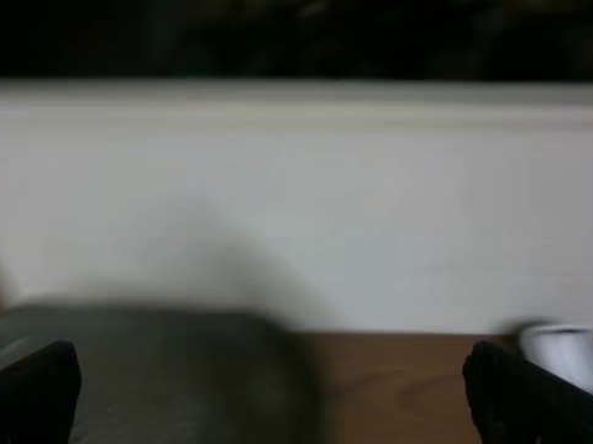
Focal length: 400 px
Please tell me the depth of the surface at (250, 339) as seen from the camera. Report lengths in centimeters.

32.9 cm or so.

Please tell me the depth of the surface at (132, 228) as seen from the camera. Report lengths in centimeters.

50.1 cm or so.

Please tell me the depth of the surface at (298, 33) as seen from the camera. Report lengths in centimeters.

40.4 cm or so.

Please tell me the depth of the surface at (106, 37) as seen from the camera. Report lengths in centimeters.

40.6 cm or so.

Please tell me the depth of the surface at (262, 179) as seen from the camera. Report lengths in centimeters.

45.2 cm or so.

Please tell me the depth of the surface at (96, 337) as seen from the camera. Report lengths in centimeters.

32.1 cm or so.

